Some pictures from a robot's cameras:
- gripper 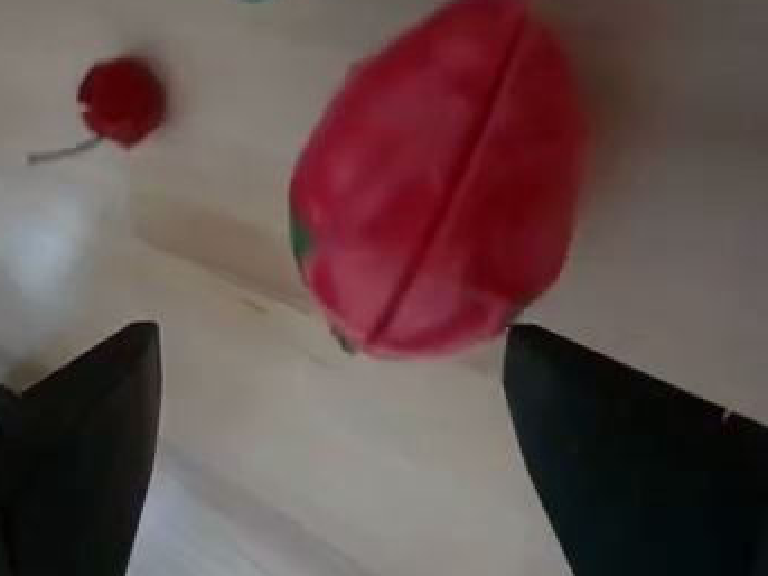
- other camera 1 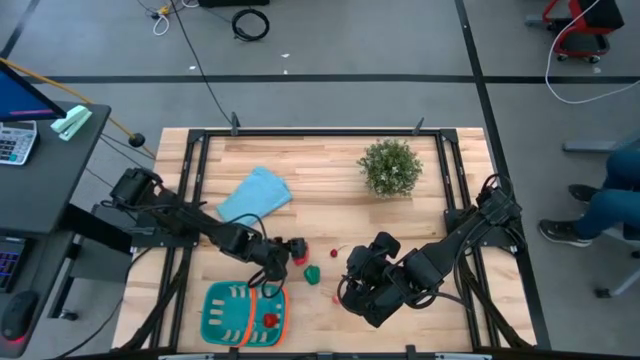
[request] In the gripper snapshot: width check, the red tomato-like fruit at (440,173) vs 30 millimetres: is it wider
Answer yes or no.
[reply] Yes
